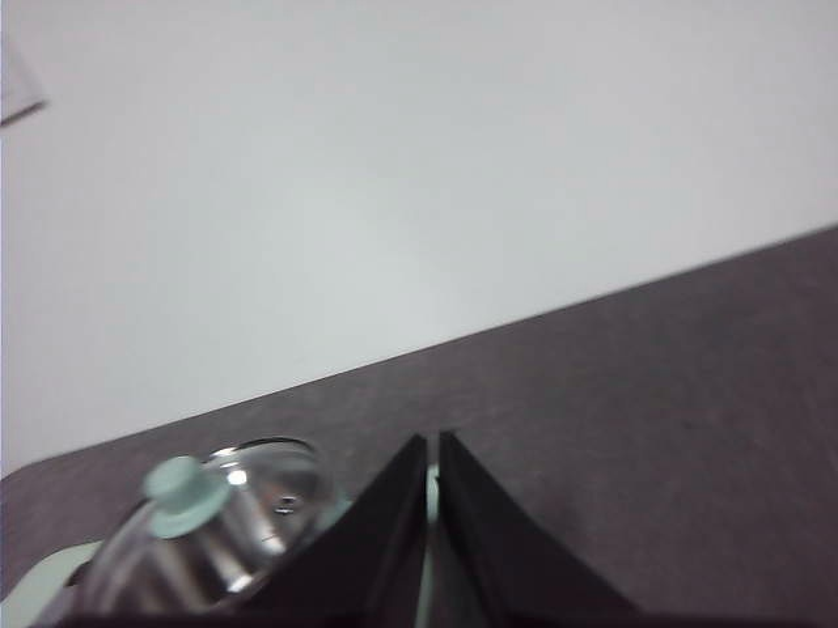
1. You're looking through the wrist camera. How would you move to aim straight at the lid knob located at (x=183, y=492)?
left: 138 millimetres and down: 142 millimetres
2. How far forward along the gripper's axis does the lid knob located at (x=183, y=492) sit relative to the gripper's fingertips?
about 169 millimetres
